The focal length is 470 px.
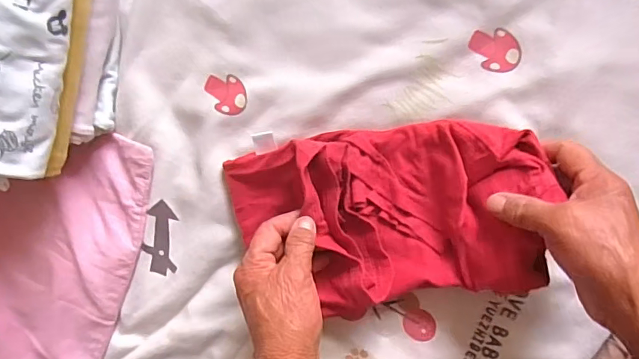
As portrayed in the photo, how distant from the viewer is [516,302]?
0.41 metres

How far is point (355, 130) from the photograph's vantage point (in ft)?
1.34

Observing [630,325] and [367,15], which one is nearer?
[630,325]

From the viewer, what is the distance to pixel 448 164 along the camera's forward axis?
1.246 feet

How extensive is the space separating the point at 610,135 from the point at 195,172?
1.189 ft

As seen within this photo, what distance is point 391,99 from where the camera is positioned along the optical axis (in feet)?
1.33

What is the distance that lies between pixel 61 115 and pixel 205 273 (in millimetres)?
187

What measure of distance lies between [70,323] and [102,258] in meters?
0.07

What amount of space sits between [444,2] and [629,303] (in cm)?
26.1

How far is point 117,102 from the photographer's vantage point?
1.461 feet

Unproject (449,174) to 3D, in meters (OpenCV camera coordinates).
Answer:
(0.106, -0.004, 0.380)

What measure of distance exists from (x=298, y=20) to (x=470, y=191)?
8.24 inches

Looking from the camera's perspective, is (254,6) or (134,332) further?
(134,332)

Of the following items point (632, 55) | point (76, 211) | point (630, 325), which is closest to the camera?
point (630, 325)

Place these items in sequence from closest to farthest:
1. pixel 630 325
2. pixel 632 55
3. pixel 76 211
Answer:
pixel 630 325 → pixel 632 55 → pixel 76 211

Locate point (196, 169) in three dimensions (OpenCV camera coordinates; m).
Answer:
(-0.117, -0.009, 0.444)

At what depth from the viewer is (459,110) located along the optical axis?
1.299 feet

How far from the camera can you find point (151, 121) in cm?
44.3

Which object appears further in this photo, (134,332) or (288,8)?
(134,332)

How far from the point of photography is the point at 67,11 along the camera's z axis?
1.147ft

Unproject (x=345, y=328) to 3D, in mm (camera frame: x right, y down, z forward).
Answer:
(25, 139, 435)

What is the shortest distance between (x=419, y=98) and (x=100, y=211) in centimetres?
32.0

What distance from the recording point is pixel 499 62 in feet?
1.28
